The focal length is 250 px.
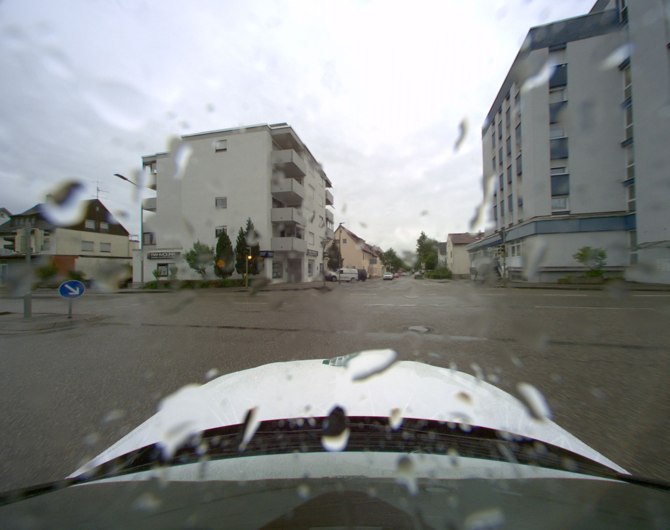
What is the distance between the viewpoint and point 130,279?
30307 mm

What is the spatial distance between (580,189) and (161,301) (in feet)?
93.4

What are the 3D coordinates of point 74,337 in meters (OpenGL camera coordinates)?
(-6.46, -1.77, -6.10)

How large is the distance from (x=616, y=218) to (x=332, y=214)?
1165 inches

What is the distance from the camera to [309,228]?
28.5 meters

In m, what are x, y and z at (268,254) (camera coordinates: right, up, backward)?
(-6.48, 0.83, -22.77)

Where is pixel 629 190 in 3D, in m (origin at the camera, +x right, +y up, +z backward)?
(20.51, 5.06, -17.75)

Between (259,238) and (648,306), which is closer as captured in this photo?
(648,306)

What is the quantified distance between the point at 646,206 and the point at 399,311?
20244 mm

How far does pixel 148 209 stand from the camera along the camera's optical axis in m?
30.0

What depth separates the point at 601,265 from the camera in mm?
18311

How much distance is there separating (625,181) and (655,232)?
4.34 meters

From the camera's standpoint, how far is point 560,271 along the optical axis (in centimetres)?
1905

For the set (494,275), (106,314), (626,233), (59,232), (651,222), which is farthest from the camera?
(59,232)

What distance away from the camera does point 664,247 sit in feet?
49.2

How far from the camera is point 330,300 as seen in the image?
11216mm

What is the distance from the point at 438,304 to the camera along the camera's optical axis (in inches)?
355

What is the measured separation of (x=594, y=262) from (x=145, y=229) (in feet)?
141

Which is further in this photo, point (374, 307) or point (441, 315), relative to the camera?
point (374, 307)

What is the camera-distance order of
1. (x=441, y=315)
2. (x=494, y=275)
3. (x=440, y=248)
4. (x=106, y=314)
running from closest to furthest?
(x=441, y=315), (x=106, y=314), (x=494, y=275), (x=440, y=248)

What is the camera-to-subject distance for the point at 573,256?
735 inches

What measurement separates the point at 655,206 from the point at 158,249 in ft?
129

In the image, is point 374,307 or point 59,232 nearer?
point 374,307
